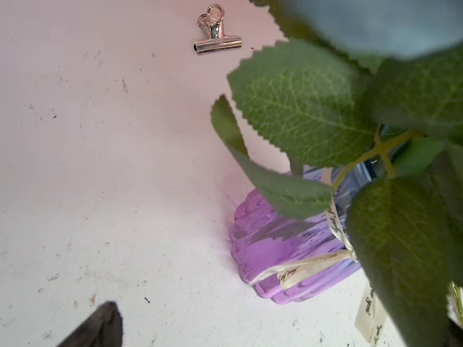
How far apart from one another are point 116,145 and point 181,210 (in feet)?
0.294

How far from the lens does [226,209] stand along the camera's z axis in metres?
0.341

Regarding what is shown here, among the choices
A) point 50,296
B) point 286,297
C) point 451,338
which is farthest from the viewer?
point 286,297

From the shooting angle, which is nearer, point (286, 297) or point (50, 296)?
point (50, 296)

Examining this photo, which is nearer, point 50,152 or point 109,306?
point 109,306

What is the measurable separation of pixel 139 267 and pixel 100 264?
0.106 ft

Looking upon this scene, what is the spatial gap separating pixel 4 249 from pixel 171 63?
0.234 meters

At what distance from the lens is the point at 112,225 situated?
1.011 ft

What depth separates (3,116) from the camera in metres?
0.315

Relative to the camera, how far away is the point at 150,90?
365 mm

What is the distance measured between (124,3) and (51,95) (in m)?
0.148

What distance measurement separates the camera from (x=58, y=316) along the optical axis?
27.7 centimetres

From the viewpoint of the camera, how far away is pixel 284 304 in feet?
1.069

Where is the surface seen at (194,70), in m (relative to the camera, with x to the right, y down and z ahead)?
(-0.045, -0.120, 0.390)

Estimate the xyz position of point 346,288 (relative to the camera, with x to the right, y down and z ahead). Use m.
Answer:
(0.126, 0.116, 0.347)

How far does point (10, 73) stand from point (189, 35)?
0.642ft

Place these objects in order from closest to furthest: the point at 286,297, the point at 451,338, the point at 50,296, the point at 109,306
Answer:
the point at 451,338
the point at 109,306
the point at 50,296
the point at 286,297

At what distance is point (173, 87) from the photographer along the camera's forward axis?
374mm

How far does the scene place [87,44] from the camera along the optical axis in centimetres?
36.4

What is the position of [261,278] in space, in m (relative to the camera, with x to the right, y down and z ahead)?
(0.029, 0.089, 0.300)

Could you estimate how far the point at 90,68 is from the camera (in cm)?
35.5

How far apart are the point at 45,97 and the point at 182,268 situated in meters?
0.208

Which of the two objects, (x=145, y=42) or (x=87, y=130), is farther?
(x=145, y=42)
